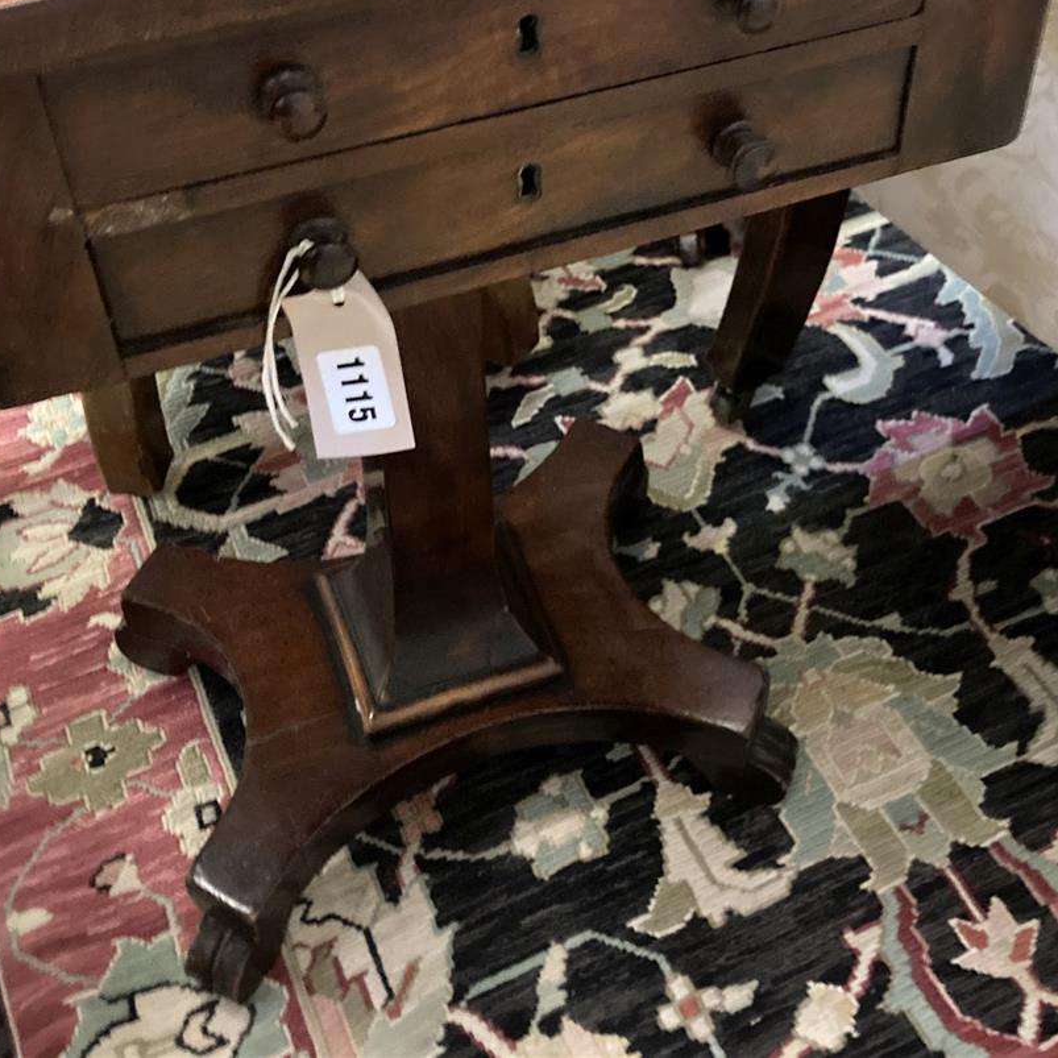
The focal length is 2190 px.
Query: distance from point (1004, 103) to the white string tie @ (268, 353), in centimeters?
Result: Roughly 34.4 cm in a straight line.
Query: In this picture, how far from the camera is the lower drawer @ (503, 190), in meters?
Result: Close to 0.914 m.
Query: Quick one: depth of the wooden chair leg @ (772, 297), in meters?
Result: Its depth is about 1.412 m.
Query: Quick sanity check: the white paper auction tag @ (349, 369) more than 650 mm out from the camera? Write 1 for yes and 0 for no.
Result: 1
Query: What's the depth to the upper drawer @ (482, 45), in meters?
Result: It's 0.869 m away.
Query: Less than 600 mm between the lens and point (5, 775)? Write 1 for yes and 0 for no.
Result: 0
